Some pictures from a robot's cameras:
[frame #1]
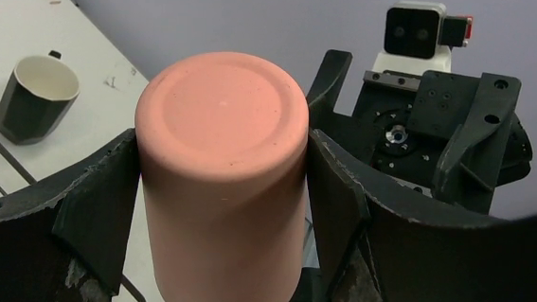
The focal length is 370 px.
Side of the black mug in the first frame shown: left.
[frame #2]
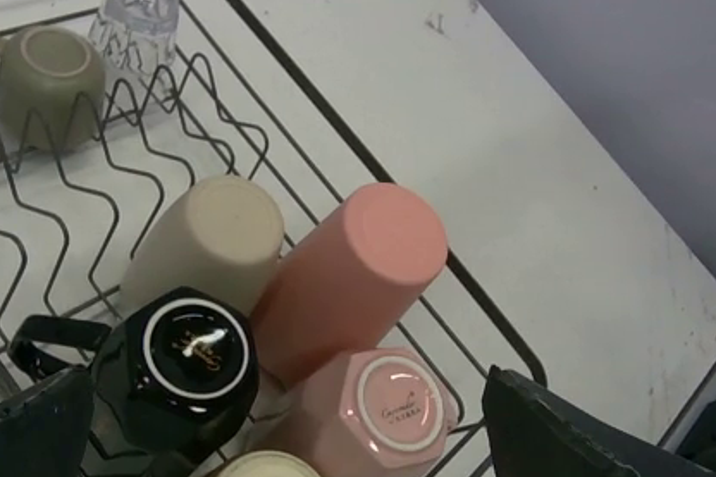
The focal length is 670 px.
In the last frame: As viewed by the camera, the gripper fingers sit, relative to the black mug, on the right.
